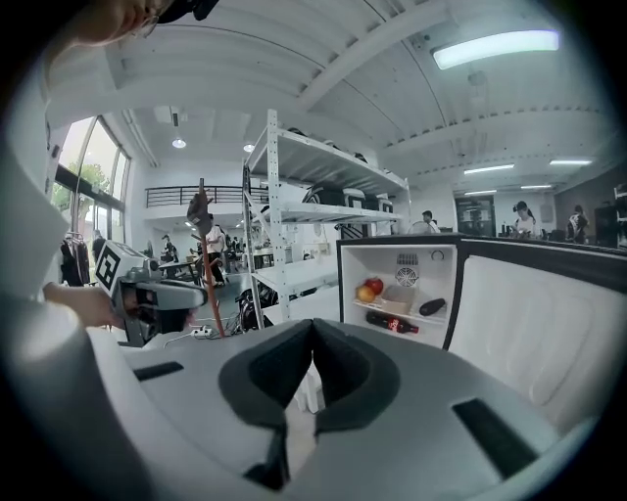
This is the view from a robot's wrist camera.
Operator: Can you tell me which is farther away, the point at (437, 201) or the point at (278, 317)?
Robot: point at (437, 201)
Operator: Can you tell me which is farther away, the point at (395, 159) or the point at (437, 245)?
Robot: point at (395, 159)
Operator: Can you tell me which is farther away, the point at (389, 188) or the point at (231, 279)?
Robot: point at (231, 279)
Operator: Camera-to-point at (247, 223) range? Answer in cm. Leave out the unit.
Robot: 111
